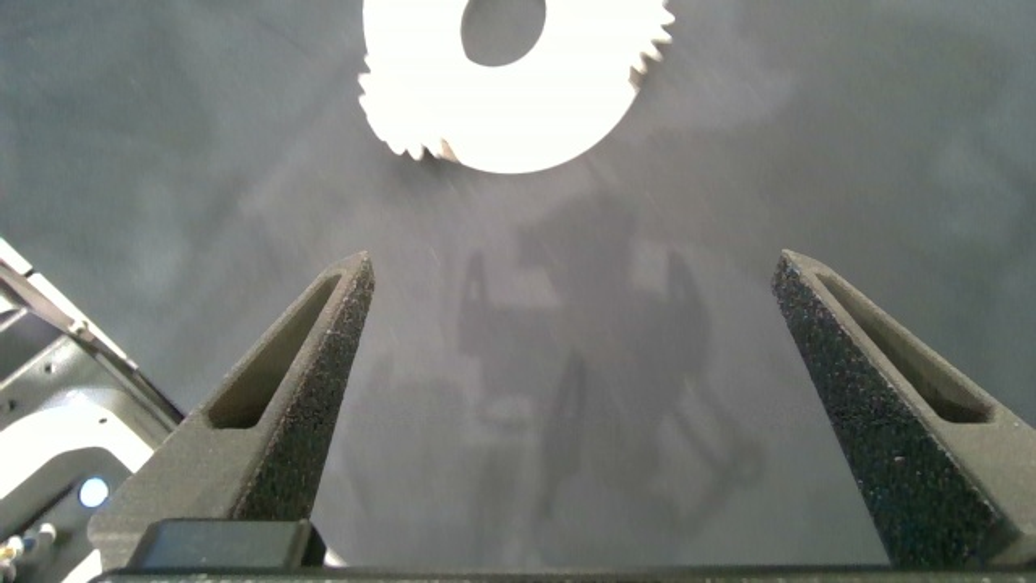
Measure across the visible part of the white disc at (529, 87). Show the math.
Actual size ~ 14.3 cm
Endpoints: (361, 87), (638, 87)
Size in pixels = 638 - 361 = 277 px
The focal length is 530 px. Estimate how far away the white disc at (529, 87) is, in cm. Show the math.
Distance = focal length * actual size / size in pixels = 530 * 14.3 / 277 = 27.4 cm
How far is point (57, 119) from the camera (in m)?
0.314
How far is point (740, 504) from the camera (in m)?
0.284
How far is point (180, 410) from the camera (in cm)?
32.7
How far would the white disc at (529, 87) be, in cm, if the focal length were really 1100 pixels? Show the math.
Distance = focal length * actual size / size in pixels = 1100 * 14.3 / 277 = 56.8 cm
